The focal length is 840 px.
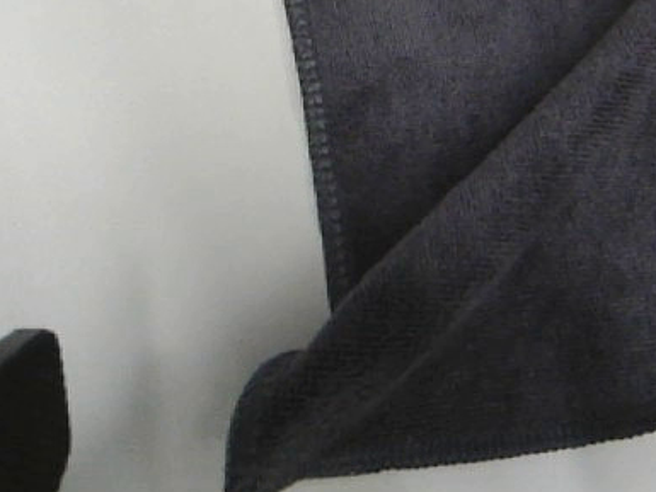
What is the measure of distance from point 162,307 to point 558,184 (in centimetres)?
9.9

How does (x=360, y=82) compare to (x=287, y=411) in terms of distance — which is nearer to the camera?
(x=287, y=411)

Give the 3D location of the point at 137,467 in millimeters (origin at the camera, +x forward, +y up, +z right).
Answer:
(193, -48, -41)

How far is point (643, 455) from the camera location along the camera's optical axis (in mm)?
200

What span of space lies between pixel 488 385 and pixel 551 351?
18 mm

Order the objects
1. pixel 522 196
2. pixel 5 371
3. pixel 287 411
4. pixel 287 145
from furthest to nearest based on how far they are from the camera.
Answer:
pixel 287 145 → pixel 522 196 → pixel 287 411 → pixel 5 371

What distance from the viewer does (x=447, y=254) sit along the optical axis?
0.186m

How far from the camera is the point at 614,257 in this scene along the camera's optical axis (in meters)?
0.210

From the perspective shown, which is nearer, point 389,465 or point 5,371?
point 5,371

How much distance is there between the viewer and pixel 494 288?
8.04 inches

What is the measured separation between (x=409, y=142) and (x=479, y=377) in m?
0.062

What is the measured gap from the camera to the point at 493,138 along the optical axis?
0.218 meters

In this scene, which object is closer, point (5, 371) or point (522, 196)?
point (5, 371)

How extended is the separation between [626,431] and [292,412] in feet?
0.270

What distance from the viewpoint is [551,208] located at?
0.670 feet

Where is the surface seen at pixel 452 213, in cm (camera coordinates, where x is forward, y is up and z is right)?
(18.7, 0.7, 2.8)

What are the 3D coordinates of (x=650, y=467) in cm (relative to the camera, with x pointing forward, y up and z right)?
(20.0, -5.1, 7.5)

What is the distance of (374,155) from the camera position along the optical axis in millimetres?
215

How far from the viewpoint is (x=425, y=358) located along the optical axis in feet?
0.642

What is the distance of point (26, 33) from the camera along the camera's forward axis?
0.719 feet

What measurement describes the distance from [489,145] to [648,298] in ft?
0.180

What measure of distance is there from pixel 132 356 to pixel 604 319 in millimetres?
113

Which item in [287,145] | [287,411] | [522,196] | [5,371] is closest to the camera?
[5,371]
